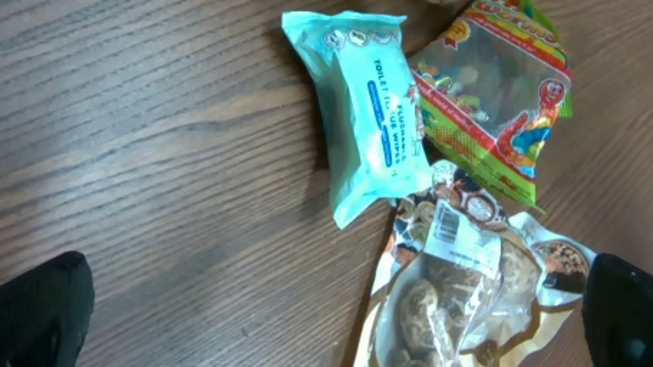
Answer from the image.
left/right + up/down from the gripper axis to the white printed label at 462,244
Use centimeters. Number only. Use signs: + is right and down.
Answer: 8.5, 13.6
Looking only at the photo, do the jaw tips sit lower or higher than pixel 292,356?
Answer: higher
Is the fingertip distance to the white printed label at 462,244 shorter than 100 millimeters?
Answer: no
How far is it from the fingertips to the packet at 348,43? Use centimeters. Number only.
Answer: 18.5
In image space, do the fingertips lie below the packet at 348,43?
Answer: yes
